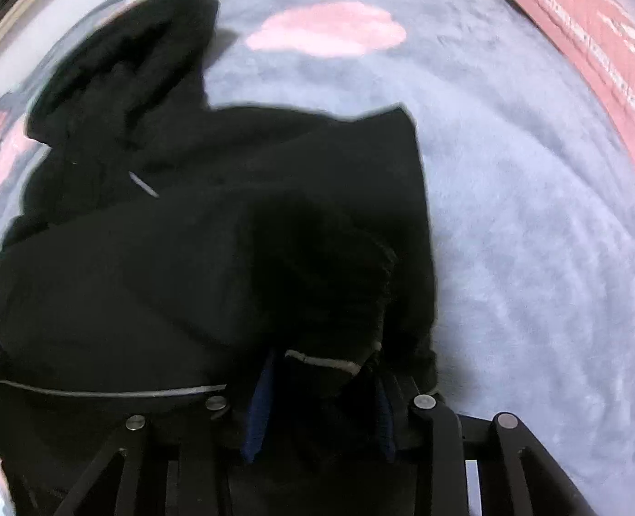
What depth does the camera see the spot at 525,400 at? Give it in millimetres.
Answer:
About 105 millimetres.
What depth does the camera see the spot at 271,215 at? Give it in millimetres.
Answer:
About 115 millimetres.
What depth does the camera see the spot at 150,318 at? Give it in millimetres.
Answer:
About 109 millimetres.
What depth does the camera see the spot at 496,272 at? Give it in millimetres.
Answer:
About 135 millimetres.
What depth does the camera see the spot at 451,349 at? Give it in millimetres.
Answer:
About 124 millimetres.
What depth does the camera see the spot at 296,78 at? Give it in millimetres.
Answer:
About 217 millimetres.
